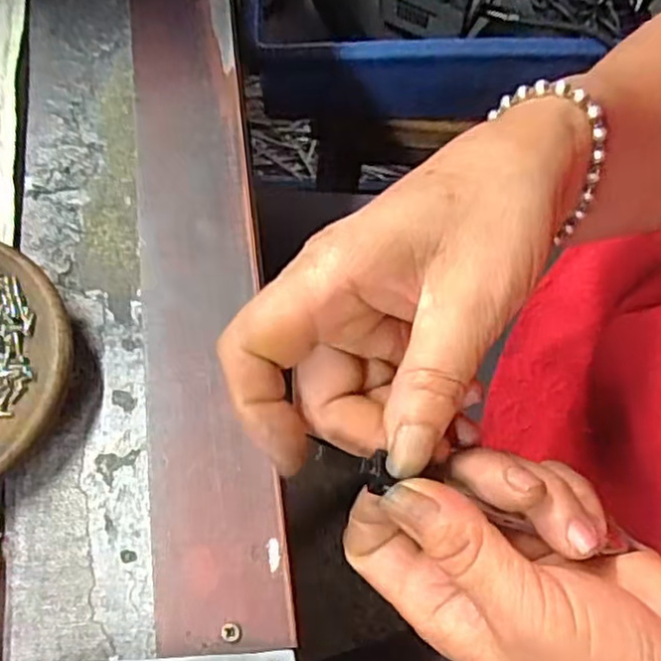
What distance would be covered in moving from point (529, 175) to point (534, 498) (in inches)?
3.79

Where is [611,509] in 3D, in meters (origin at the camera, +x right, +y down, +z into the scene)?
(0.142, 0.091, 0.338)

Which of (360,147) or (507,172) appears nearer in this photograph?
(507,172)

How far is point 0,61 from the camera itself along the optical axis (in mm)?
345

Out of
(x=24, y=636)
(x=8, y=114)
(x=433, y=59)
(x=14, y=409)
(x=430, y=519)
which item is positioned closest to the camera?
(x=430, y=519)

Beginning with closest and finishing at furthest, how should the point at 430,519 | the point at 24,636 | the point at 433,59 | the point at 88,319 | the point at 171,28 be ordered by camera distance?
the point at 430,519 → the point at 24,636 → the point at 88,319 → the point at 171,28 → the point at 433,59

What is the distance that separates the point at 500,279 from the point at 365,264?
0.131 feet

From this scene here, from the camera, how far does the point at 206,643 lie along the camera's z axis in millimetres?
227

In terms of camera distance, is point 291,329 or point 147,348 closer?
point 291,329

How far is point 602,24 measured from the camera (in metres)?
0.59

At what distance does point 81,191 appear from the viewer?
31.8 centimetres

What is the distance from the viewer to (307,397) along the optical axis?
0.734 ft

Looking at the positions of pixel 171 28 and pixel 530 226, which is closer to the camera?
pixel 530 226

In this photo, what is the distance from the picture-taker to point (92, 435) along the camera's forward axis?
26.6 centimetres

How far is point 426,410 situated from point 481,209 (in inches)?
2.38

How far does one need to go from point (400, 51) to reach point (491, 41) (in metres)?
0.06

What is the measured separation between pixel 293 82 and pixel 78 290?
11.64 inches

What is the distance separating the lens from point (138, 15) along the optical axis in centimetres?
36.5

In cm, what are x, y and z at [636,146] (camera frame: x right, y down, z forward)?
(12.0, -6.9, 28.9)

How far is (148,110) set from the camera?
0.34m

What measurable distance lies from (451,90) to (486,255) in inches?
14.89

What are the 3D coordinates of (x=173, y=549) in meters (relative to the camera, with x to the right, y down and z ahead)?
(-0.059, 0.082, 0.243)

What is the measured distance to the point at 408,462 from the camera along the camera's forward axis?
0.21m
